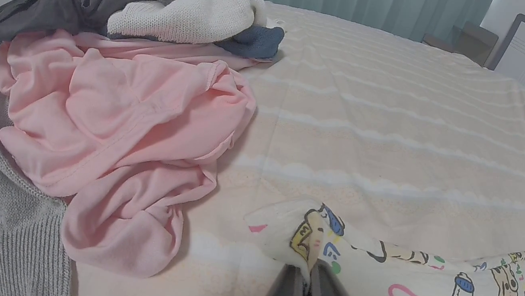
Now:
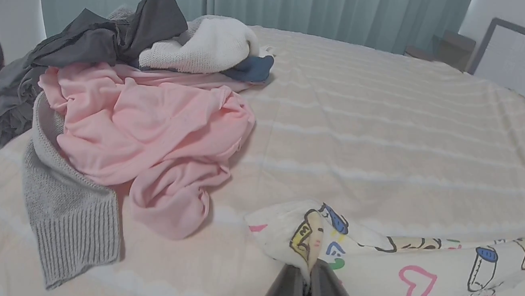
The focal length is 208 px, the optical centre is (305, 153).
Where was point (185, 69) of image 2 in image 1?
[168, 37]
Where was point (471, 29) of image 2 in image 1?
[494, 23]
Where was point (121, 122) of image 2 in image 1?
[74, 109]
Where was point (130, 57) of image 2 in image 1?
[99, 22]
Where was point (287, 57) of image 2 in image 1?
[300, 34]
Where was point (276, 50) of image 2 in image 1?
[287, 26]
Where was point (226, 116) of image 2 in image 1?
[215, 101]
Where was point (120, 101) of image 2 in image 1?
[74, 80]
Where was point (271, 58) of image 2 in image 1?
[280, 32]
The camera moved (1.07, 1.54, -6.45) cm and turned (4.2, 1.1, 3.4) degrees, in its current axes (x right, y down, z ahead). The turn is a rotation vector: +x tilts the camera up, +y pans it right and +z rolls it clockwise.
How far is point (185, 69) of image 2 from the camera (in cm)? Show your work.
Same point in image 1: (168, 37)
Lens distortion: too large to triangulate
Estimated depth ≈ 23.3 cm
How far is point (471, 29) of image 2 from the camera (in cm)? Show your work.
Same point in image 1: (494, 23)
Lens distortion: too large to triangulate
Estimated depth ≈ 108.1 cm
